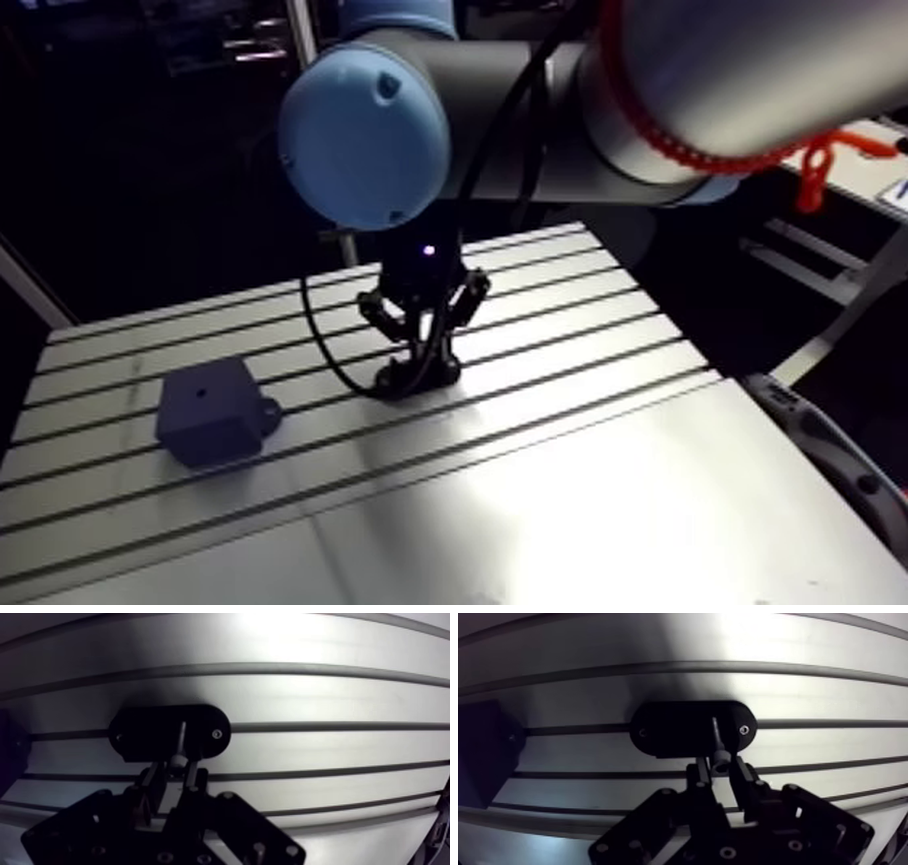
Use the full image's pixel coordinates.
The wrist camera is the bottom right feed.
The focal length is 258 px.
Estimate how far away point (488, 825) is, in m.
0.272
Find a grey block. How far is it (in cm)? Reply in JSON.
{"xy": [478, 760], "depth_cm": 16.9}
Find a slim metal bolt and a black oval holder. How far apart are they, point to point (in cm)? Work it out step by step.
Slim metal bolt: pixel (716, 737), depth ≈ 18.4 cm
Black oval holder: pixel (665, 730), depth ≈ 20.3 cm
Offset in the image plane ≈ 3.8 cm
Depth offset = 20.3 - 18.4 = 1.9 cm
Distance = sqrt(offset in the image plane^2 + depth offset^2) = sqrt(3.8^2 + 1.9^2) = 4.2 cm
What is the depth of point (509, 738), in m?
0.206
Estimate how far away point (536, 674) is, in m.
0.194
